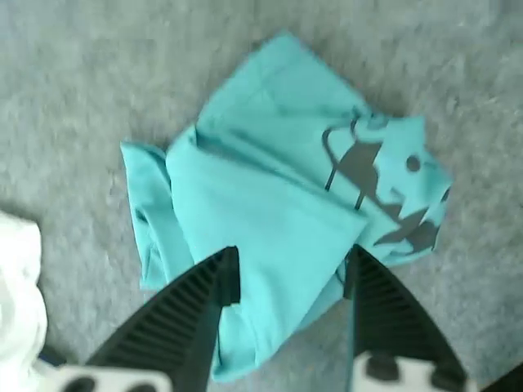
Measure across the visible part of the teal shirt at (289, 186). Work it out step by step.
Actual size ≈ 19.8 cm
Opposite edges: (140, 285), (393, 117)
Size in pixels = √((393 − 140)² + (285 − 117)²) = 304 px
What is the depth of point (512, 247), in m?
0.24
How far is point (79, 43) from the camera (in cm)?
25.0
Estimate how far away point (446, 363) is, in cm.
7.8
